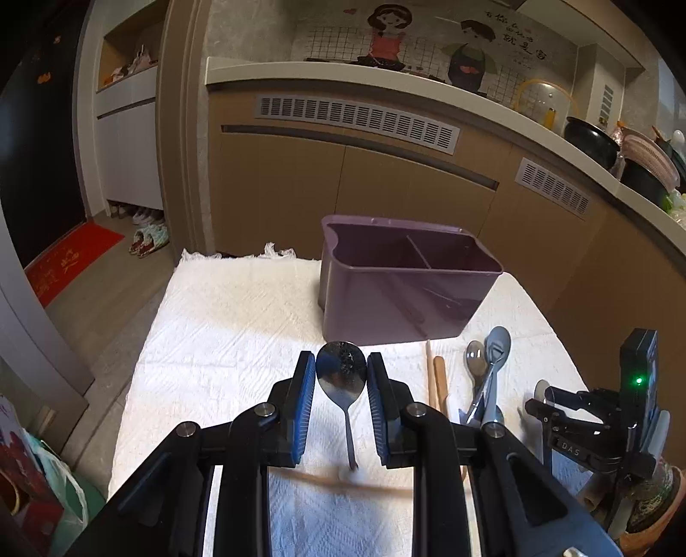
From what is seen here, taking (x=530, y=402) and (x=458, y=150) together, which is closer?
(x=530, y=402)

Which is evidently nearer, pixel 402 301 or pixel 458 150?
pixel 402 301

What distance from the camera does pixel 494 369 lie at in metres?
0.267

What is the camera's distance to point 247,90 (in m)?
0.602

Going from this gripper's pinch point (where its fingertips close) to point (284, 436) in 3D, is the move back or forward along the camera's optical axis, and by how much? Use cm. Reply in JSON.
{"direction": "back", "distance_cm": 6.3}

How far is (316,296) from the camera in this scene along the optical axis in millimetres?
326

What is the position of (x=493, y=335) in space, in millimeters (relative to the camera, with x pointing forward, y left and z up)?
(298, -197, -57)

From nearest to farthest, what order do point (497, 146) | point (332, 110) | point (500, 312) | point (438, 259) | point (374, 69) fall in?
point (438, 259), point (500, 312), point (374, 69), point (497, 146), point (332, 110)

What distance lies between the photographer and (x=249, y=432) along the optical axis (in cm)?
6.4

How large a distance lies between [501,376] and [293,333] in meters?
0.255

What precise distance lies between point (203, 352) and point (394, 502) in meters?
0.227

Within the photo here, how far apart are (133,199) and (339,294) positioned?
176.8cm

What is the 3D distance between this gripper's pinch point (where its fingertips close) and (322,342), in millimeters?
147

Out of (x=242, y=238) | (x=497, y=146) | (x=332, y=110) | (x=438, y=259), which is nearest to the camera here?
(x=438, y=259)

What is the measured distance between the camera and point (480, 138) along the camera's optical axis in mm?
537

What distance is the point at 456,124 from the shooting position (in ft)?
1.764

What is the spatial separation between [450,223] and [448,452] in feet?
2.495

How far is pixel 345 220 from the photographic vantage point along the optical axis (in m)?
0.266

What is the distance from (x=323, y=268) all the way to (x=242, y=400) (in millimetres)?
150

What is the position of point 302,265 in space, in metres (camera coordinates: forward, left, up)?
(0.368, 0.055, 0.037)

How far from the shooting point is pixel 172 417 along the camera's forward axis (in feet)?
0.592

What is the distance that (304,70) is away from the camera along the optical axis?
1.707 ft

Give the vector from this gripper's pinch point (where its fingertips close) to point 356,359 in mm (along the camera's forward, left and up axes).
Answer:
(-7, -7, 2)

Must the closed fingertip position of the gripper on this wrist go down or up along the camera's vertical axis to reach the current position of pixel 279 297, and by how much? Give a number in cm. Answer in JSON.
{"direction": "up", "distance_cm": 2.8}

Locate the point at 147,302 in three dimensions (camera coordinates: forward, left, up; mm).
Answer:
(882, 804, -46)

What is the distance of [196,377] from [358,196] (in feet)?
2.205
